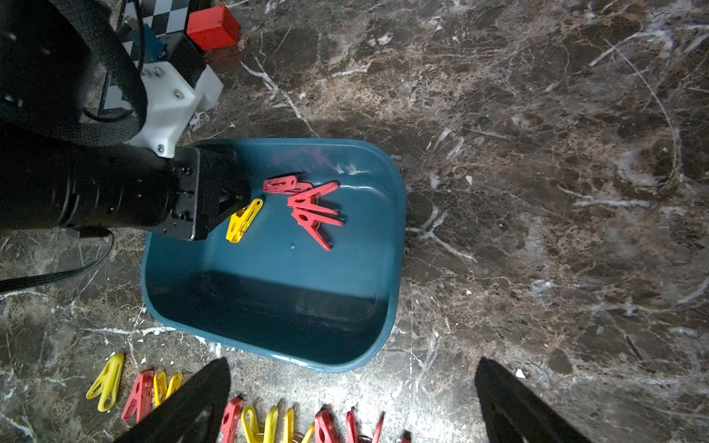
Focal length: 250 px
<question>Does the storage box at pixel column 269, row 276 sit right of your fingertips? Return a boolean.</question>
<answer>false</answer>
<question>The direction from the red clothespins to the storage box at pixel column 269, row 276 in the image: down or up?</question>
<answer>down</answer>
<question>Camera directions only: what left/right, up/down and forward/back move takes the red clothespins at pixel column 312, row 208 to the yellow clothespin at pixel column 242, row 222? Measure in inches. Round it.</question>
<answer>3 inches to the left, 0 inches down and 1 inch forward</answer>
<question>Would moving the gripper ahead by 3 inches leave its fingertips short of the storage box at pixel column 269, row 276? Return a boolean.</question>
<answer>true</answer>
